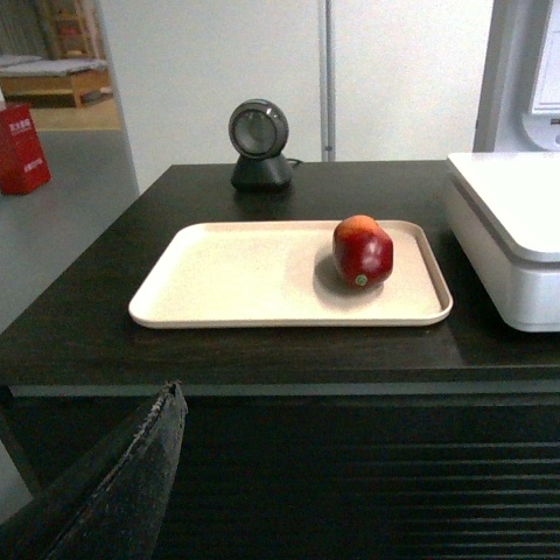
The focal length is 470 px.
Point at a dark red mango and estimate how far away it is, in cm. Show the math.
Position in the image: (364, 250)
Edge pixels: (334, 252), (393, 252)
Span in pixels = 393 - 334 = 59 px
Real span ≈ 5.8 cm
Depth = focal length * real span / span in pixels = 470 * 5.8 / 59 = 46.2 cm
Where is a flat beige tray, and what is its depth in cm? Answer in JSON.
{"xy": [238, 281], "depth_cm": 49.4}
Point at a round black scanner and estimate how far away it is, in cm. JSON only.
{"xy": [261, 145], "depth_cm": 72.0}
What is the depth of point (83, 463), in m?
0.07
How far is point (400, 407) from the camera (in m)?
0.38
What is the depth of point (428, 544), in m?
0.46
